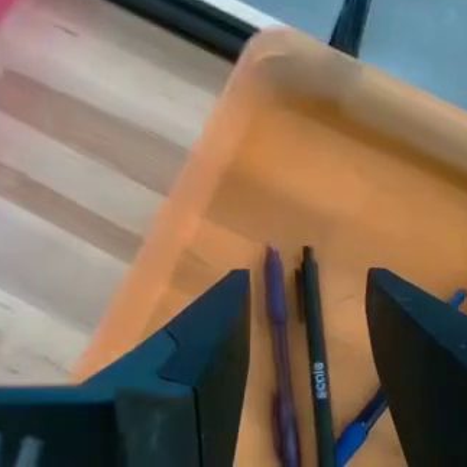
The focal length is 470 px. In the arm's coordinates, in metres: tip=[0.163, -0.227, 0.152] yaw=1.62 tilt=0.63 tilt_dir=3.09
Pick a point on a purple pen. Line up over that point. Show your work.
Purple pen: pixel (279, 337)
Going straight down, the gripper lands at: (267, 318)
Gap right in the image ≈ 0.006 m
Gap up in the image ≈ -0.010 m
Image right, in the arm's axes = (cos(yaw), sin(yaw)) = (cos(1.62), sin(1.62)) = (-0.049, 0.999)
Image up, in the arm's axes = (-sin(yaw), cos(yaw)) = (-0.999, -0.049)
Move = gap right × image right + gap up × image up = 0.006 × (-0.049, 0.999) + (-0.010) × (-0.999, -0.049) = (0.010, 0.006) m
New position = tip + move = (0.163, -0.227) + (0.010, 0.006) = (0.173, -0.221) m
Length of the move = √(0.010² + 0.006²) = 0.012 m
Lined up before moving (within 0.02 m)? 0.012 < 0.02, so yes
